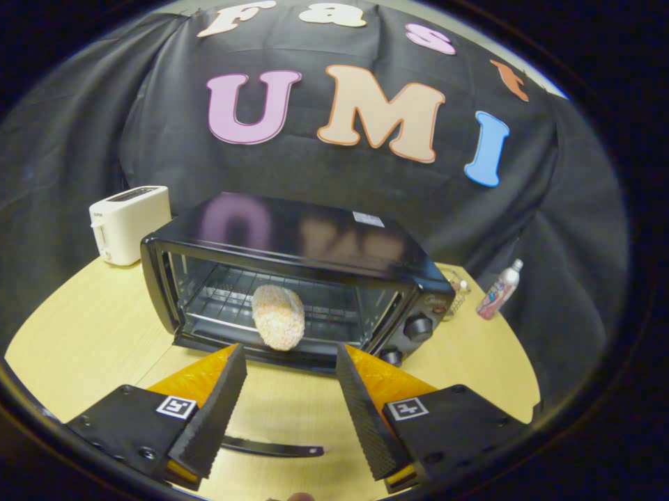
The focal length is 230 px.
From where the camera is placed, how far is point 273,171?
603mm

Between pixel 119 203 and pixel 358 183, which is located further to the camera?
pixel 358 183

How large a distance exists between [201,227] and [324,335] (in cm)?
21.8

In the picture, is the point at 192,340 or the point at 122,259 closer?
the point at 192,340

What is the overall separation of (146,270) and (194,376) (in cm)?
16.8

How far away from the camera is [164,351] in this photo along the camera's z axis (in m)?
0.225

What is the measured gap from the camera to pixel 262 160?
585 millimetres

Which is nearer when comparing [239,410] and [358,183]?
[239,410]

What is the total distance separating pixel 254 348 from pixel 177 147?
72.9 centimetres

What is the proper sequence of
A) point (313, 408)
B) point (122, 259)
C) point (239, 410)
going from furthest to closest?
point (122, 259) > point (313, 408) > point (239, 410)

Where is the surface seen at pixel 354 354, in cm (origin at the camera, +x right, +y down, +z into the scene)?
(1.4, 7.2, 12.5)

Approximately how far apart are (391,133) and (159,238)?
614 mm

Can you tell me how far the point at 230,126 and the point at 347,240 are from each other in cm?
58.6

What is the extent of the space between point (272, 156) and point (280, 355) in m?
0.574

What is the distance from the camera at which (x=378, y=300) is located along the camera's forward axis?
258 millimetres

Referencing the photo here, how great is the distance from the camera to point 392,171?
0.605 m

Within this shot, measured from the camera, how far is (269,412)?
7.87 inches

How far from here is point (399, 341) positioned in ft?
0.785

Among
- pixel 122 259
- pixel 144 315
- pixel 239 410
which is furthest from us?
pixel 122 259

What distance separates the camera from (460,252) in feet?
2.416

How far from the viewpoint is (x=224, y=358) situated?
0.351 feet

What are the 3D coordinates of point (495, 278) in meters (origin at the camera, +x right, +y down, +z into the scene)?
(0.675, 0.120, 0.763)

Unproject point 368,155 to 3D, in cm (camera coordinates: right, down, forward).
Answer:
(10.2, -30.2, 58.1)
